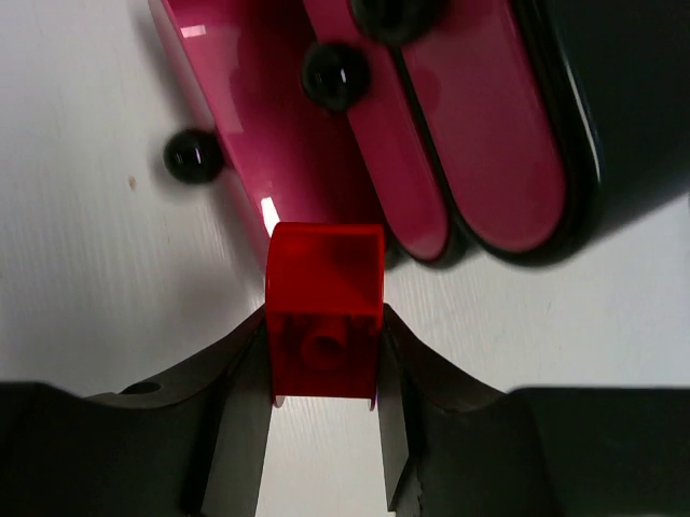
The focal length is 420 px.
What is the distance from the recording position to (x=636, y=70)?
0.389 ft

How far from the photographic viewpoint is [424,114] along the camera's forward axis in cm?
15.7

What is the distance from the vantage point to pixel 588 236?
12.3cm

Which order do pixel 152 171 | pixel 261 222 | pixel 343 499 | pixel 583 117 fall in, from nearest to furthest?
pixel 583 117
pixel 261 222
pixel 152 171
pixel 343 499

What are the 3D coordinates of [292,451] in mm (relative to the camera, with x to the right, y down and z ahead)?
(-33, 118, 266)

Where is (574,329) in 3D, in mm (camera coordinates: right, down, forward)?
(193, 54, 354)

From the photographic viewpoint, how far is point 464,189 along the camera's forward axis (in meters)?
0.154

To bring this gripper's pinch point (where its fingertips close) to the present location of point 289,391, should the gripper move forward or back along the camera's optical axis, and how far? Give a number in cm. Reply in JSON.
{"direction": "back", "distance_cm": 1.8}

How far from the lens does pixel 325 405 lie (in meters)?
0.275

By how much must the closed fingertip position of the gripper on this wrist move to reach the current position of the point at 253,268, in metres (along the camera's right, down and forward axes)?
(-0.050, -0.014, 0.111)

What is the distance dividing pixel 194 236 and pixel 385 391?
0.596 ft

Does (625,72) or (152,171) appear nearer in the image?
(625,72)

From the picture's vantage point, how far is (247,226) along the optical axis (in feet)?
0.837

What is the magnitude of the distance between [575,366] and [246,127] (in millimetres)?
321

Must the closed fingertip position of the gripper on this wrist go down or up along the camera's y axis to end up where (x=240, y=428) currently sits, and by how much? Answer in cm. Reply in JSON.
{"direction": "down", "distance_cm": 1.8}

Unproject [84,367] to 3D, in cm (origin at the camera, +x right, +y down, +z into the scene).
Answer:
(-14.1, 5.6, 22.6)

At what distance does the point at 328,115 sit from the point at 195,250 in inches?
4.62

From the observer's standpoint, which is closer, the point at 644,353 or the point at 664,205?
the point at 664,205

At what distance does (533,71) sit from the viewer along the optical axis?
0.111 m

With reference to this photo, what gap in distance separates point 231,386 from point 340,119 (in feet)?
0.732

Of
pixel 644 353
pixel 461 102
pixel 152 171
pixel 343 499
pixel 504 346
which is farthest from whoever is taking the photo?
pixel 644 353

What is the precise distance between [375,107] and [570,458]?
176mm

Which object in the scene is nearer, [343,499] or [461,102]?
[461,102]

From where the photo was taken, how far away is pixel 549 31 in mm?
107

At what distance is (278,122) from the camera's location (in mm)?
259

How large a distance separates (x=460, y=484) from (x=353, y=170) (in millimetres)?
237

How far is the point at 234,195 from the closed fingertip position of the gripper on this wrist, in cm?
12.6
